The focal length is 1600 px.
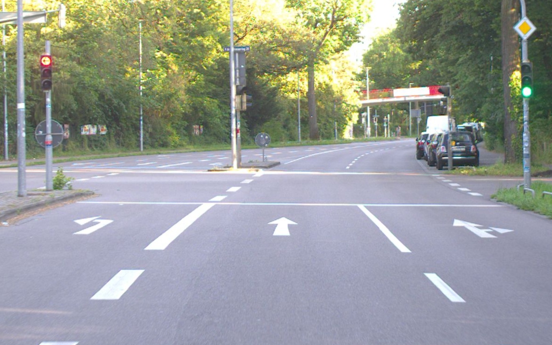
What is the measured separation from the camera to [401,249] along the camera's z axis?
2097cm

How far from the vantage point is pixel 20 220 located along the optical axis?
2654 centimetres

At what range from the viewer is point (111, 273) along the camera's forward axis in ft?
56.5

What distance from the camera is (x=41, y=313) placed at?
13.5 m

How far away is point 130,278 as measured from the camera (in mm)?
16625
